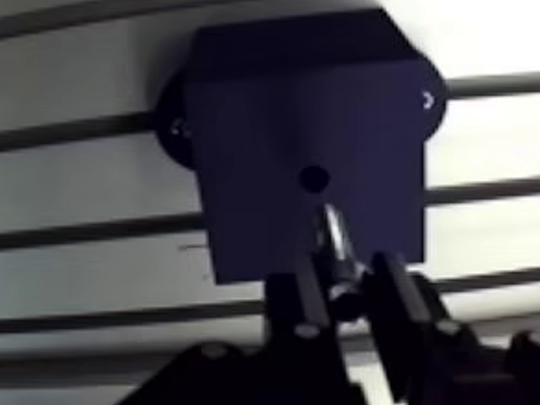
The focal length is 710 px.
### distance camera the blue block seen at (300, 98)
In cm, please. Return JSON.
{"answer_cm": 21.6}

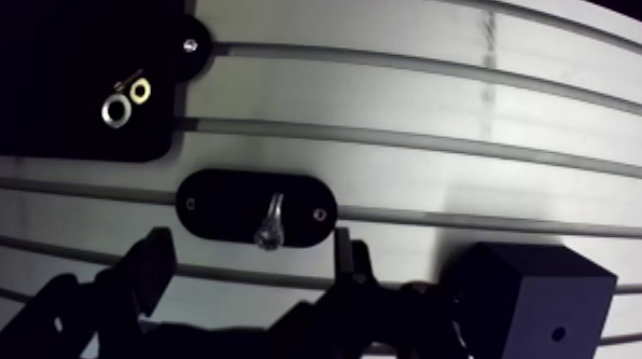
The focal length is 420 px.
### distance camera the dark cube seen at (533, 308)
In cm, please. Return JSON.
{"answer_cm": 20.1}

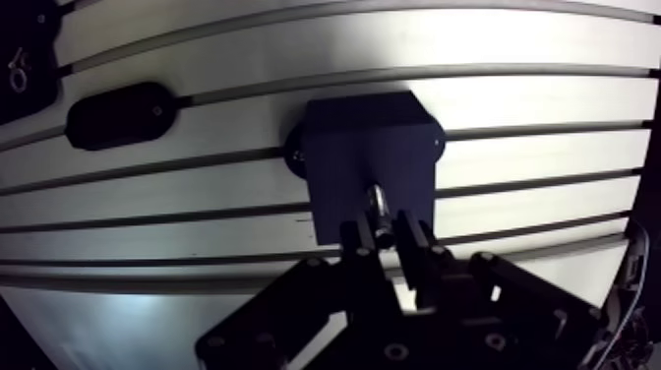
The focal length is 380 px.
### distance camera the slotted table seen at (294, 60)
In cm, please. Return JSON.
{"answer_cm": 25.1}

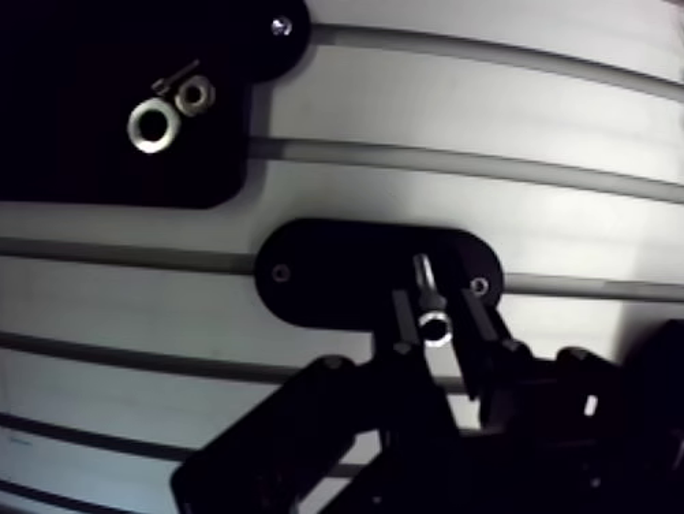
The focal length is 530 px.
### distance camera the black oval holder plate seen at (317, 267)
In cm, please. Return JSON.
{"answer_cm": 21.0}

